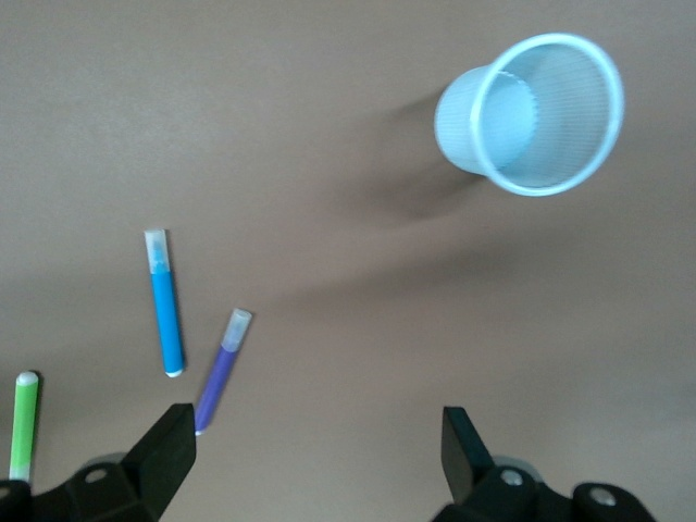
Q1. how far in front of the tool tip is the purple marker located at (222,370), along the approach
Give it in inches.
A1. I'd say 8.3 in.

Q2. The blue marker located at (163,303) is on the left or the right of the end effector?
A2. Left for the blue marker located at (163,303).

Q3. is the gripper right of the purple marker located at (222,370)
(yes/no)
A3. Yes.

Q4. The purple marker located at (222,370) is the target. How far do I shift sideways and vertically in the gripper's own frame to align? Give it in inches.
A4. Go 4.1 in to the left and 2.4 in down.

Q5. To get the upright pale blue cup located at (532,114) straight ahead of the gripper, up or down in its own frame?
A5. Shift up.

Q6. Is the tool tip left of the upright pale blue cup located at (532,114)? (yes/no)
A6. Yes.

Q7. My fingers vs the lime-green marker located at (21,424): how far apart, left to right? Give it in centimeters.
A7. From here, 29.0 cm to the left.

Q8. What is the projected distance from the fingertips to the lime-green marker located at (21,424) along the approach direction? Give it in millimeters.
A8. About 210 mm along the axis.

